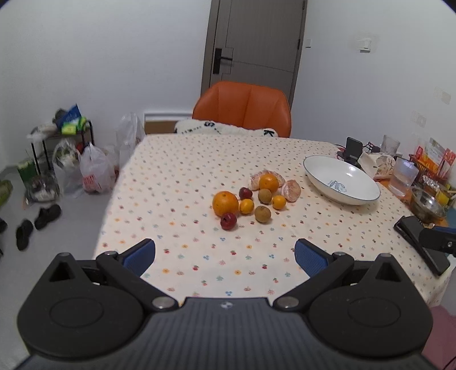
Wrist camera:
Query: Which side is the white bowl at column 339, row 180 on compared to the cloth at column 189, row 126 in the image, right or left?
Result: right
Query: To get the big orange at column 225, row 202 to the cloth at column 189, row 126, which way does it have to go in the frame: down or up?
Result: up
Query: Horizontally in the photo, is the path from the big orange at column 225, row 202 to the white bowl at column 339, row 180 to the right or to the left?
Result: right
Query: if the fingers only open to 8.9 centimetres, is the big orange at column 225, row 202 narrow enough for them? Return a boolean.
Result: True
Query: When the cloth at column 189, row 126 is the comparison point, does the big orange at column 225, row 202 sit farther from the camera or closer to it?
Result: closer
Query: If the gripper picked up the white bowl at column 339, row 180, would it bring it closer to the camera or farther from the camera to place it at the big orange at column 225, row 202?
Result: closer
